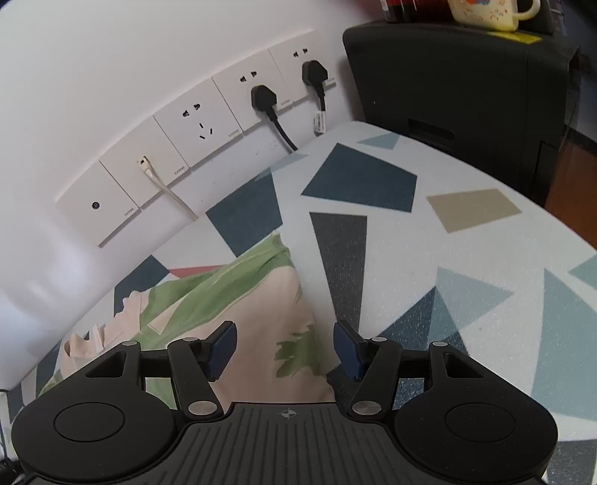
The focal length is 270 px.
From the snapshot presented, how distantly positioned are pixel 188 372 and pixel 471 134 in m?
0.328

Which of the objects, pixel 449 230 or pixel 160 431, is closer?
pixel 160 431

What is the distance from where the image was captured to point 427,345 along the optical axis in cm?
16.9

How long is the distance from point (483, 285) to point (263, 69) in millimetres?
342

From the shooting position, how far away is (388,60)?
0.257 meters

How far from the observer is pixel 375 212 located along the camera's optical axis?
257 mm

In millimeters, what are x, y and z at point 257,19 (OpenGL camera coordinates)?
(-32, 303, -259)

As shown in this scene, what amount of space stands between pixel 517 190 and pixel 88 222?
50.8 centimetres

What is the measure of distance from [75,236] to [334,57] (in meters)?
0.438

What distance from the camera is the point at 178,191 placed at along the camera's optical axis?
0.345m

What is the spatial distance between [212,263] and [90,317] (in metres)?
0.226

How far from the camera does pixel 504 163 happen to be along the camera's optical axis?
216 millimetres

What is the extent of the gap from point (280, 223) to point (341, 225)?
2.63 inches

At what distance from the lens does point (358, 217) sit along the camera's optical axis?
0.262m

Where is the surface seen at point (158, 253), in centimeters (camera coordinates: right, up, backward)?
(-16.7, 0.9, -35.8)

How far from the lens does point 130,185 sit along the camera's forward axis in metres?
0.306

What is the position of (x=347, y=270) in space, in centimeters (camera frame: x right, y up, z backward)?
(5.4, -0.8, -23.2)

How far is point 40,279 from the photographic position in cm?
29.6

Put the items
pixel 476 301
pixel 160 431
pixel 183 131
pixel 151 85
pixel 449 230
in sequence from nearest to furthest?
1. pixel 160 431
2. pixel 476 301
3. pixel 449 230
4. pixel 151 85
5. pixel 183 131

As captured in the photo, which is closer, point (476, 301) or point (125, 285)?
point (476, 301)

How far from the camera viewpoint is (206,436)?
0.156 feet

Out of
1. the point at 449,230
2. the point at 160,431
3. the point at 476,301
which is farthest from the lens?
the point at 449,230

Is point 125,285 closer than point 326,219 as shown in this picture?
No
